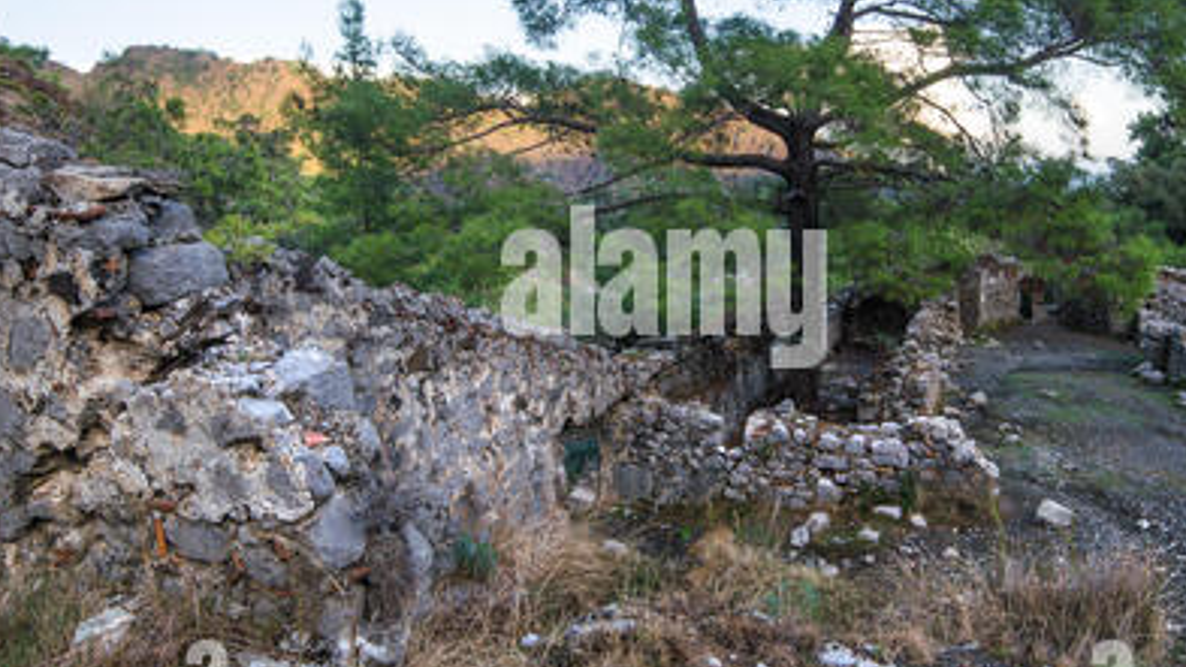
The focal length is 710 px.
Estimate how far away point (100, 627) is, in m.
2.31
